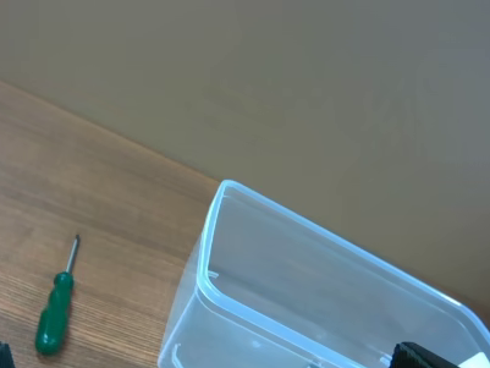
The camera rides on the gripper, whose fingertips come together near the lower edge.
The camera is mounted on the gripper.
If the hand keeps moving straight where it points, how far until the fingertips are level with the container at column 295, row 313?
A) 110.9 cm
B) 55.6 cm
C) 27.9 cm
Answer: C
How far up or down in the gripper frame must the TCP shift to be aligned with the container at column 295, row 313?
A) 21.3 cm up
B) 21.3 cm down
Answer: B
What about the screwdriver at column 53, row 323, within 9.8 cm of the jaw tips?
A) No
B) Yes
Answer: A
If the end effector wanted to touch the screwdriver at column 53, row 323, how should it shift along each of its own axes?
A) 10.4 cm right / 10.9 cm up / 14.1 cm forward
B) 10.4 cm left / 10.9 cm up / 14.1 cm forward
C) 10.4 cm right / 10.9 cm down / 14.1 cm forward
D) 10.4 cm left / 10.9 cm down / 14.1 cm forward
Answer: D
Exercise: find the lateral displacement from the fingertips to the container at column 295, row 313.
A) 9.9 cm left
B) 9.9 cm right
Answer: B
